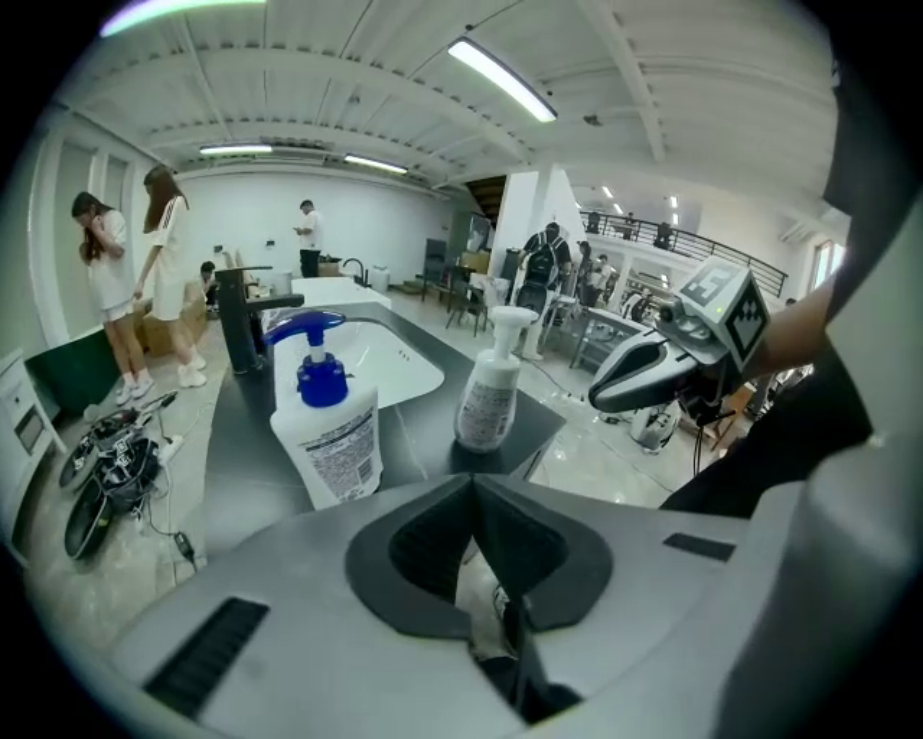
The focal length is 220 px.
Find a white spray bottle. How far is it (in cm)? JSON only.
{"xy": [491, 393], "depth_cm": 22.8}
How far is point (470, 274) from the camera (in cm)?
341.1
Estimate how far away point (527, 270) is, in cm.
234.3
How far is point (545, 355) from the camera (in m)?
2.83
